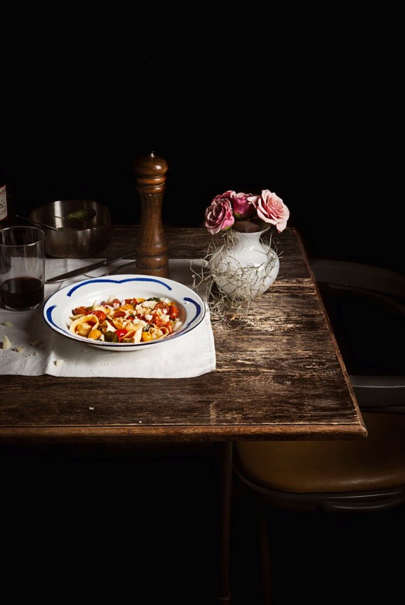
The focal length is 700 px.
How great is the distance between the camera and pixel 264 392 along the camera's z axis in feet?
4.48

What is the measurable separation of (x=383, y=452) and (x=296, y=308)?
1.40 ft

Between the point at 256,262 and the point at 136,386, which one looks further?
the point at 256,262

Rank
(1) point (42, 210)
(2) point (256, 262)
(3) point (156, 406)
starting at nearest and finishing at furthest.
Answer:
(3) point (156, 406), (2) point (256, 262), (1) point (42, 210)

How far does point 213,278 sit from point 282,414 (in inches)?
20.4

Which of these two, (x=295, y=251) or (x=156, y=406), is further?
(x=295, y=251)

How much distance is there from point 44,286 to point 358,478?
91 cm

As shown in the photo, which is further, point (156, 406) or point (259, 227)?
point (259, 227)

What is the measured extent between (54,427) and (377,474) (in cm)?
82

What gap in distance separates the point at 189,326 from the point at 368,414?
69 centimetres

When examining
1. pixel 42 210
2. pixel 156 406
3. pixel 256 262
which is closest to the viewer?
pixel 156 406

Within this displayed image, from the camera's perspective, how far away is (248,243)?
172 cm

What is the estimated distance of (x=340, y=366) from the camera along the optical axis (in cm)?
146

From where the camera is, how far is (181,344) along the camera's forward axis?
152cm

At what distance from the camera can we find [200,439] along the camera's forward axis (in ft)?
4.15

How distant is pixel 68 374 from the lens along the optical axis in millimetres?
1414

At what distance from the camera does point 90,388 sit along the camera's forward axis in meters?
1.38

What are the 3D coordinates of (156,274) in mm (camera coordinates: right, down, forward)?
(-120, -73, 1808)

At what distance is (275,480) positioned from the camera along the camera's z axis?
65.3 inches

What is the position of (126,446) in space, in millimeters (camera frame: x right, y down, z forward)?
(-284, 538, 2607)

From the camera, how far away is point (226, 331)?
5.21 ft

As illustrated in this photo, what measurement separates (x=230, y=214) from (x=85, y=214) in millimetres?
550

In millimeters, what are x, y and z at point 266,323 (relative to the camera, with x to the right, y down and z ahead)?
(150, 49, 1628)
